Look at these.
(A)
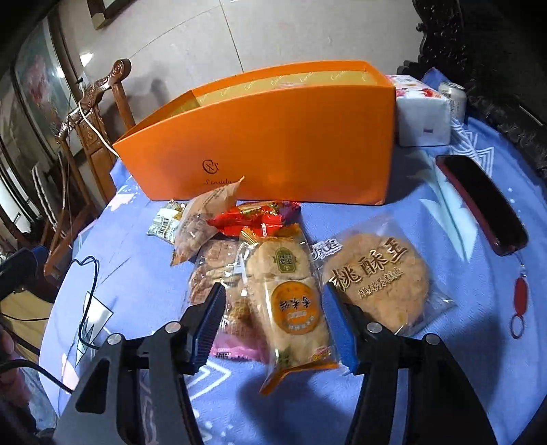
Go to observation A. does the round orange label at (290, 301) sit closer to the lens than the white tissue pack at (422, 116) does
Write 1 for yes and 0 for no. 1
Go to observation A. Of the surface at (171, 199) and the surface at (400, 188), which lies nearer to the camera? surface at (400, 188)
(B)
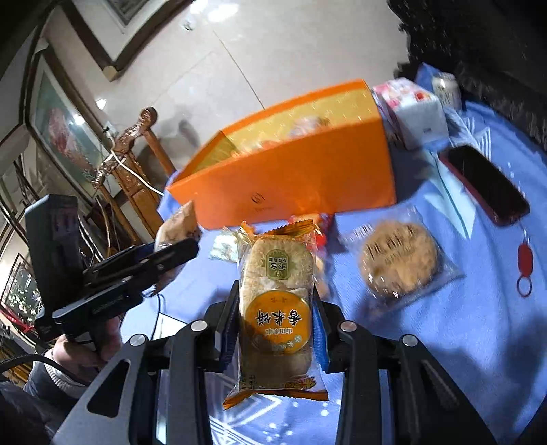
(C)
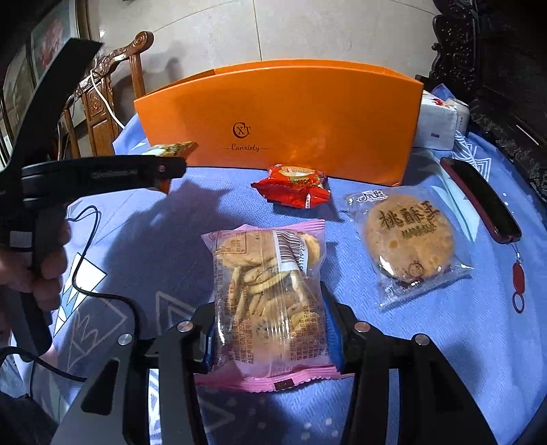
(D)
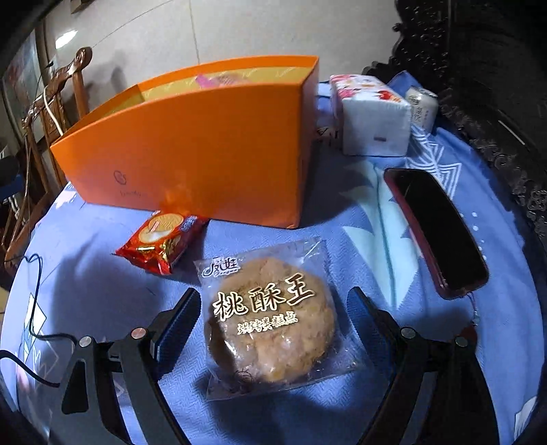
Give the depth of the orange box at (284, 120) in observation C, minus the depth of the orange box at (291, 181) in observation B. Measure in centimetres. -6.3
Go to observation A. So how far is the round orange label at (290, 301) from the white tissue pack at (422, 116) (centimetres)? 28.0
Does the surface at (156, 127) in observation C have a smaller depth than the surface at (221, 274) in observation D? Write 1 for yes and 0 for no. 0
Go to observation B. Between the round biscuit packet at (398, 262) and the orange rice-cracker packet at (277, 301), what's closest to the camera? orange rice-cracker packet
